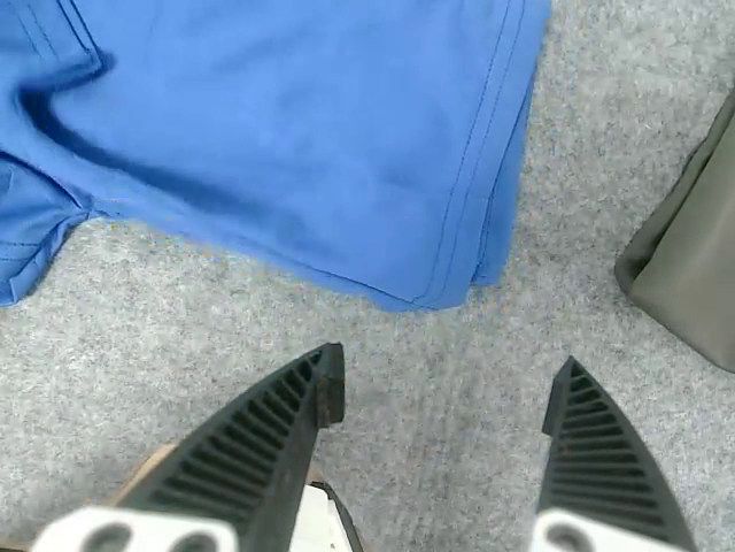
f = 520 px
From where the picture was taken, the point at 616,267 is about 250mm away.
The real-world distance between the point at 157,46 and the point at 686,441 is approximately 312mm.
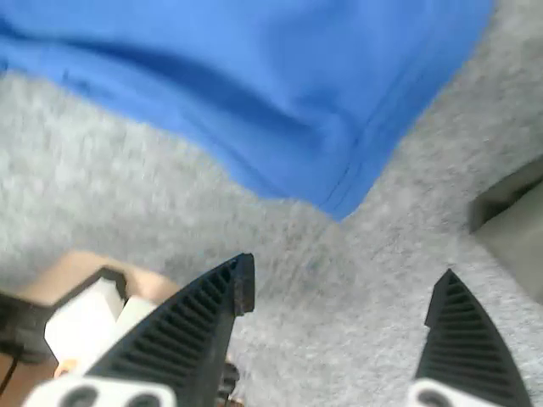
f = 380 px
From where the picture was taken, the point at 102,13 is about 173mm away.
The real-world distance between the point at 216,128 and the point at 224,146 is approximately 9mm.
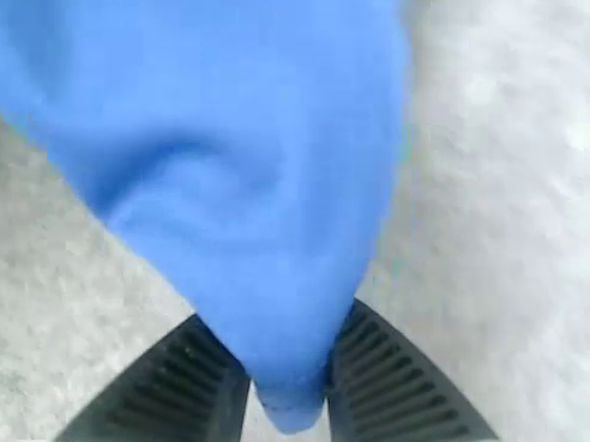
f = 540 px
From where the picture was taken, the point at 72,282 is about 206mm away.
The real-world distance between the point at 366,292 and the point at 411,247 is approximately 28mm.
